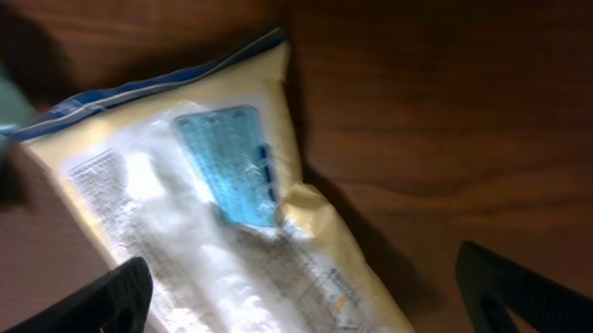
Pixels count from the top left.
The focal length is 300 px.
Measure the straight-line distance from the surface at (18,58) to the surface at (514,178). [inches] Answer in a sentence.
From the surface at (18,58) to the surface at (514,178) it is 11 in.
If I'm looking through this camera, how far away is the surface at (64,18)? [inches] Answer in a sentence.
The estimated depth of the surface at (64,18) from the camera is 6 in.
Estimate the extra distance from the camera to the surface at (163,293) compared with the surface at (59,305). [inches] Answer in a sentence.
The additional distance from the camera to the surface at (163,293), beyond the surface at (59,305), is 3 in.
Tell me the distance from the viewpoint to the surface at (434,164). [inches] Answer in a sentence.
Relative to the camera, the surface at (434,164) sits at a depth of 7 in.
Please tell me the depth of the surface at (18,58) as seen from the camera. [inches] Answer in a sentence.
The scene depth at the surface at (18,58) is 6 in.
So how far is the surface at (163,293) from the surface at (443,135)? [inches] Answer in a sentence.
Taking depth into account, the surface at (163,293) and the surface at (443,135) are 7 in apart.
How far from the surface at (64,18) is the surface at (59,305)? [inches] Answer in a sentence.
The surface at (59,305) and the surface at (64,18) are 6 in apart.
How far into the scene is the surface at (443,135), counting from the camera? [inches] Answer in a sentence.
Seen from the camera, the surface at (443,135) lies at a depth of 6 in.
